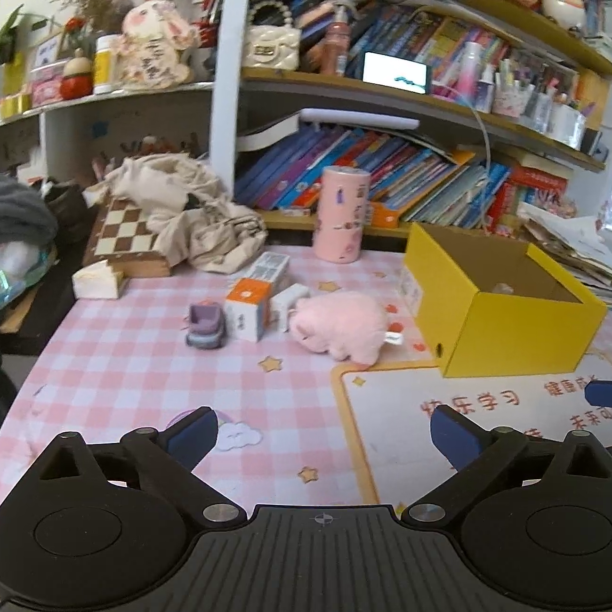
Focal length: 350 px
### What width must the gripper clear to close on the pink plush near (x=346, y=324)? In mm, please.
around 71 mm

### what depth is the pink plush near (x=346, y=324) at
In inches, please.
around 14.5 in

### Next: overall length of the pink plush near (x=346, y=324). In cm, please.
around 10.4 cm

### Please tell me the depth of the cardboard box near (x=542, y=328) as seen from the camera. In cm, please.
around 37.3 cm

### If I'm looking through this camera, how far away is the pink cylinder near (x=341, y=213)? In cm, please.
around 57.3 cm

